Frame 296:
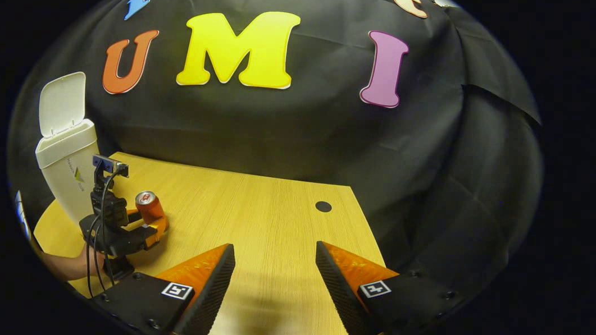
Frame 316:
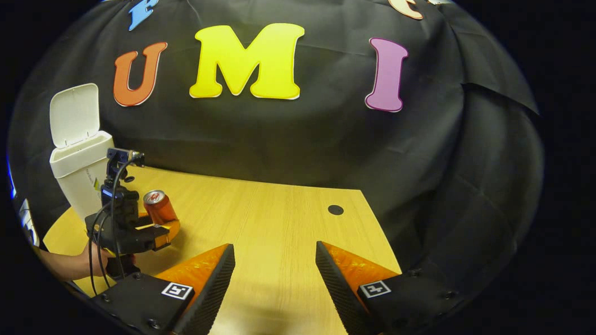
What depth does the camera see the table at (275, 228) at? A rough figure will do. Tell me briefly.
It's 0.49 m away.
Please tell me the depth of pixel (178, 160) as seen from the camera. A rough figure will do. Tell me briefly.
0.61 m.
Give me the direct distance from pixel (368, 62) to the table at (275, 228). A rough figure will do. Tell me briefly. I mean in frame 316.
Close to 0.64 m.
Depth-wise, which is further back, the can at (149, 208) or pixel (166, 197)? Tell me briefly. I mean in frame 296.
Probably pixel (166, 197).
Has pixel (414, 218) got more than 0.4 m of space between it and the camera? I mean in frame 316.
yes
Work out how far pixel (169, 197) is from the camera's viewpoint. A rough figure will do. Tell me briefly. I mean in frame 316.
It's roughly 0.51 m from the lens.
